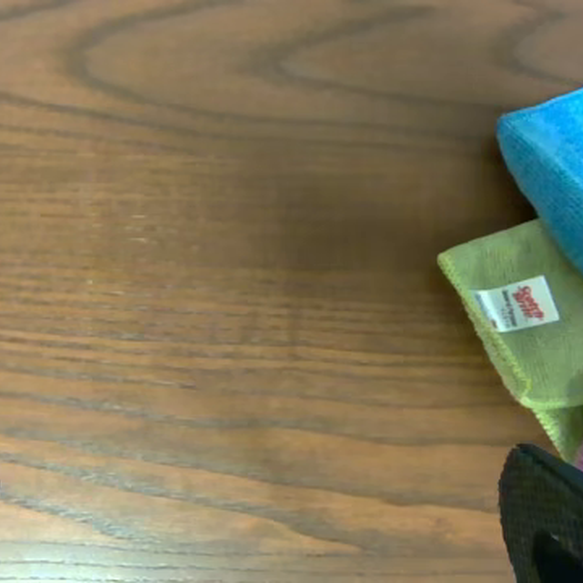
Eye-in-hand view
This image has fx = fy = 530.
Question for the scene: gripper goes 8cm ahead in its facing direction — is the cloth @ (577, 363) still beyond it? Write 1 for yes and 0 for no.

1

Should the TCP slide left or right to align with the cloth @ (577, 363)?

right

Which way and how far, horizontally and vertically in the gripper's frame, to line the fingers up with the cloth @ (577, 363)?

right 148mm; down 56mm

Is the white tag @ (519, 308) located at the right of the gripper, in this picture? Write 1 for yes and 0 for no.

1

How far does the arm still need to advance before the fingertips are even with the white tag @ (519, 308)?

141mm

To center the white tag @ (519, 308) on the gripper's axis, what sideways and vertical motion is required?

right 124mm; down 35mm

